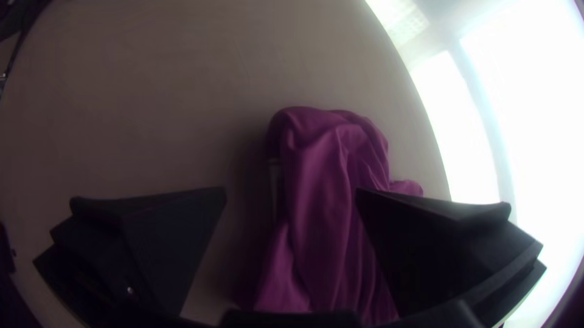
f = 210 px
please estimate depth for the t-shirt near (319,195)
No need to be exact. 6 inches.
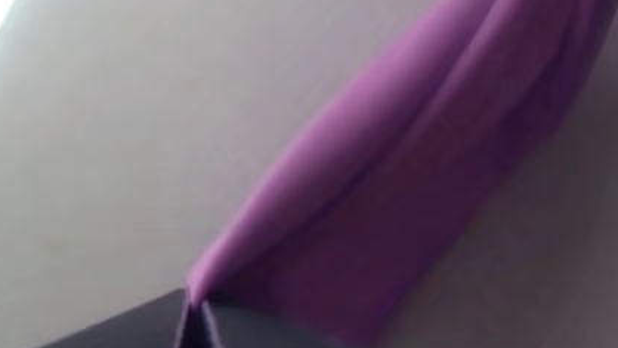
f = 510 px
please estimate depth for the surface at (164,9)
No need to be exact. 13 inches.
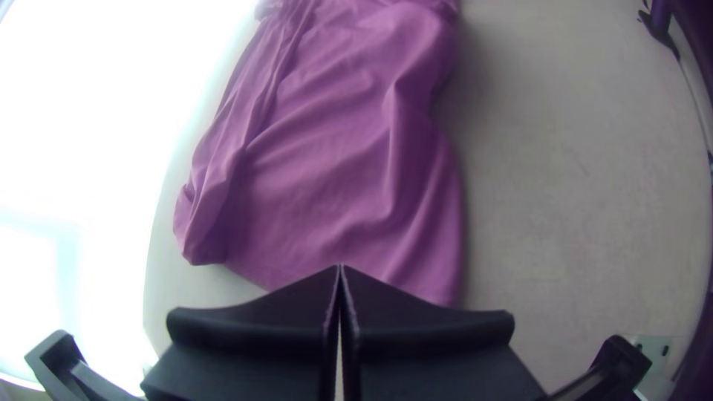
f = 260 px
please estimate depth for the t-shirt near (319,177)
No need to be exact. 7 inches.
